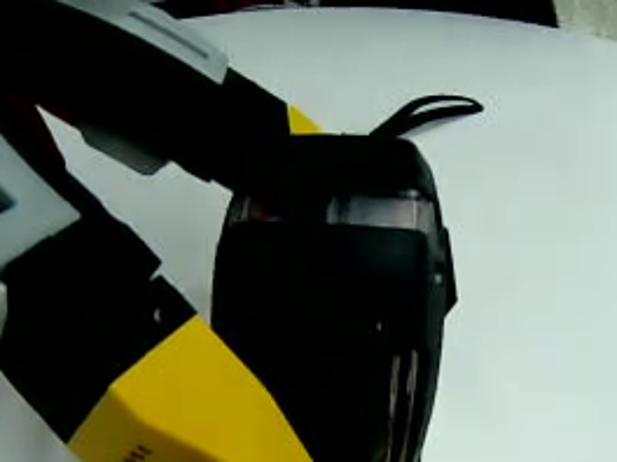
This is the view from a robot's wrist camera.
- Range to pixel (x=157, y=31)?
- 12.4 centimetres
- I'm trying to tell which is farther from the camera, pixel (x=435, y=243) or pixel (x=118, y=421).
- pixel (x=435, y=243)
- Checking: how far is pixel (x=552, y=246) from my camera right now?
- 19.7 centimetres
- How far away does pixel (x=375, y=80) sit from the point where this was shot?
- 31.8 centimetres
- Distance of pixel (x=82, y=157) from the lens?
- 27.1 centimetres
